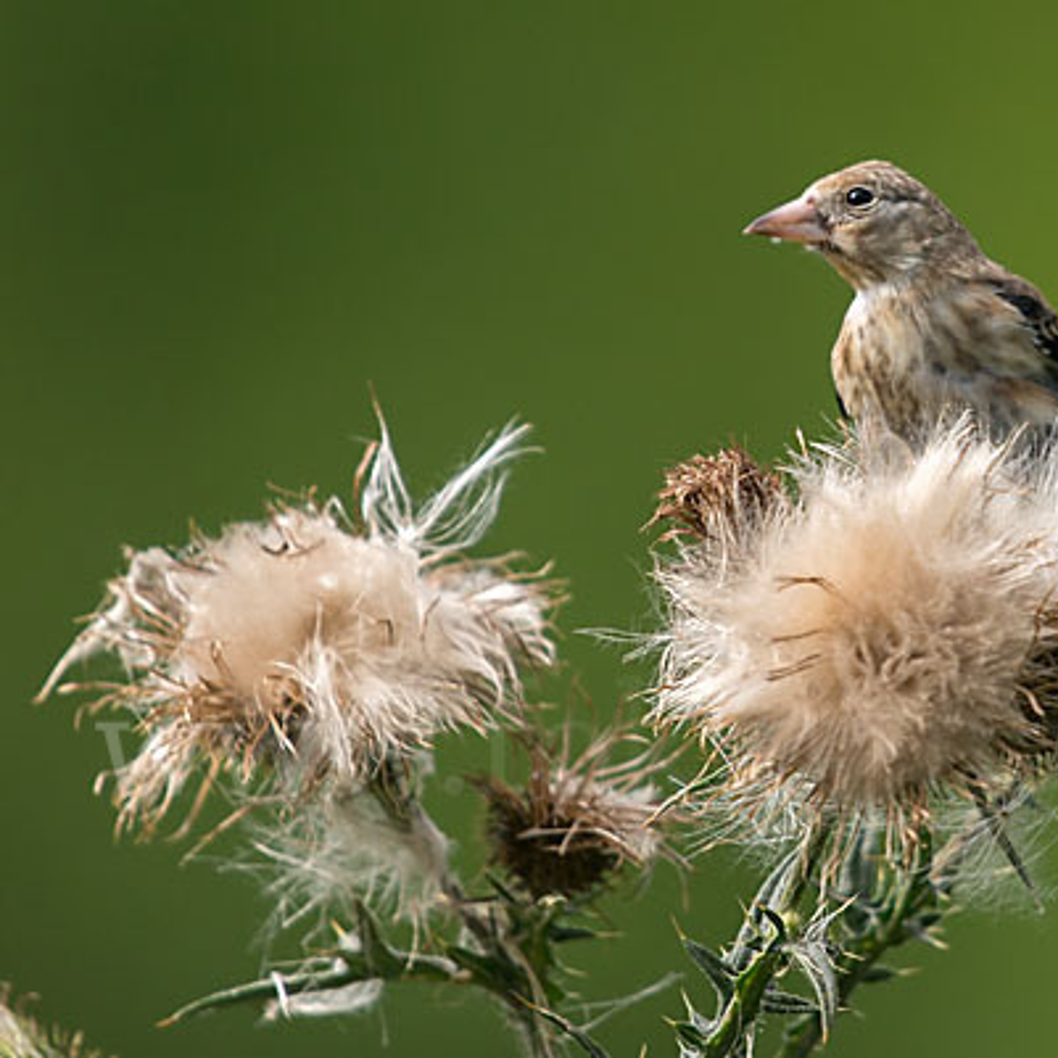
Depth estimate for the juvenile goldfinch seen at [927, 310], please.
around 15.5 inches
